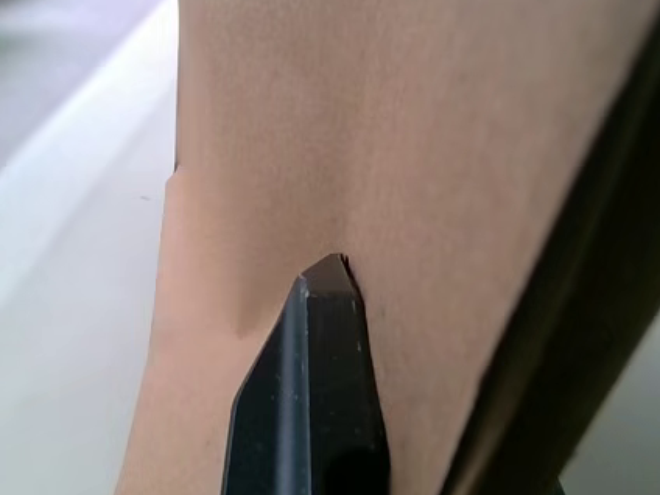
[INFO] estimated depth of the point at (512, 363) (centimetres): 6.5
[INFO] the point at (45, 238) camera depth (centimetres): 27.4
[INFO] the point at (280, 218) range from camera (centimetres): 12.1
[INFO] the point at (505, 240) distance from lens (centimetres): 6.5
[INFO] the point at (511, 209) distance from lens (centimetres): 6.4
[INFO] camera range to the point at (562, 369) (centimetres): 6.4
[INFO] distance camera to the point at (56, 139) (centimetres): 33.1
